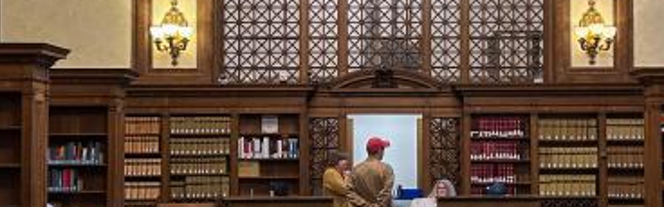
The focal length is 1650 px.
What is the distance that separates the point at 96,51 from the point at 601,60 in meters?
5.55

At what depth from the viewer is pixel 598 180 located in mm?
17054

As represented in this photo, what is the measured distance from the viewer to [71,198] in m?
14.2

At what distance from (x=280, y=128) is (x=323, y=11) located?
175 cm

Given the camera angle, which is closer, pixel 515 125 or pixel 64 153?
pixel 64 153

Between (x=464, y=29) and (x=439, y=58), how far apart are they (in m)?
0.43

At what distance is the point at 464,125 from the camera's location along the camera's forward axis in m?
17.4

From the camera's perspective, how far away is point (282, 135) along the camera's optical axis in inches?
682

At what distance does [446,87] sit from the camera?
57.8 ft

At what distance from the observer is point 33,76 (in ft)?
35.9

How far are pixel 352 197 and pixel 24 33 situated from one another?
252 inches

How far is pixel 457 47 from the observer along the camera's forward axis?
18418 millimetres

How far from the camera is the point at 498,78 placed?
722 inches

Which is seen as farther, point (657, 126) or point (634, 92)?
point (634, 92)

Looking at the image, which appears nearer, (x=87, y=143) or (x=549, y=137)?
(x=87, y=143)

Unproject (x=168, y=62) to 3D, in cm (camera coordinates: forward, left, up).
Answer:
(1808, 178, 45)

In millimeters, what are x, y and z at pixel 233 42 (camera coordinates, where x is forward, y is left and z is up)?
(18421, 1095, 685)

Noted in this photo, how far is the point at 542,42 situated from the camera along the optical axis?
18.3 m

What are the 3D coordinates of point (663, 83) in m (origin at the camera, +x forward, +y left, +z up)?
(14.38, -2.91, 0.17)

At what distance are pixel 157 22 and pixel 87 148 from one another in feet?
13.5

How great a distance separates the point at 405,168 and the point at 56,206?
499 centimetres
